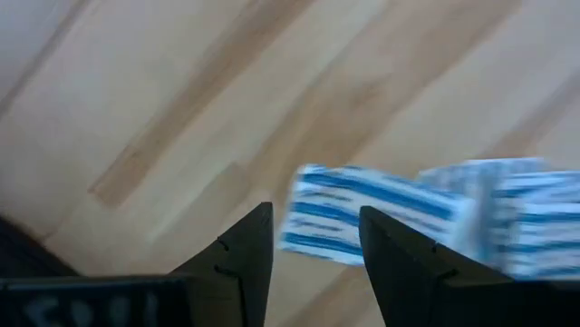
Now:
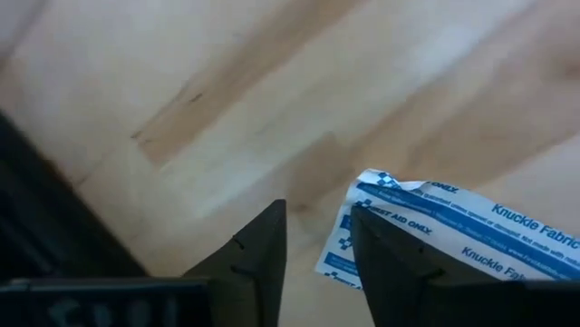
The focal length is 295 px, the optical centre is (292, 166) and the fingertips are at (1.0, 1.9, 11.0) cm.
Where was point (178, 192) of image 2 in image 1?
[131, 224]
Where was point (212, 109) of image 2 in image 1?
[147, 160]
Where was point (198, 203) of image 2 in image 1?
[147, 229]
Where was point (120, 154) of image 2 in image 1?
[81, 206]
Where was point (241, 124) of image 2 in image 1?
[169, 167]
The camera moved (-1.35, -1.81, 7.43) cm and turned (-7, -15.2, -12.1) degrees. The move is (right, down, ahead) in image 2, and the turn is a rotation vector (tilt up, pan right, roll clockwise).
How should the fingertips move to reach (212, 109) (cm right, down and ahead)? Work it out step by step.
Match in image 1: (147, 160)
Lens distortion: too large to triangulate
Depth ~ 9.6 cm
Right of the camera = (x - centre x) * depth / focal length = (212 - 292) * 9.6 / 295 = -2.6 cm
Down from the camera = (y - centre y) * depth / focal length = (109 - 166) * 9.6 / 295 = -1.9 cm
From the fingertips = (right, down, depth) - fingertips = (-2.6, -1.9, 9.6) - (1.0, 1.9, 11.0) = (-3.6, -3.8, -1.4) cm
Would the fingertips close on that exact spot? no
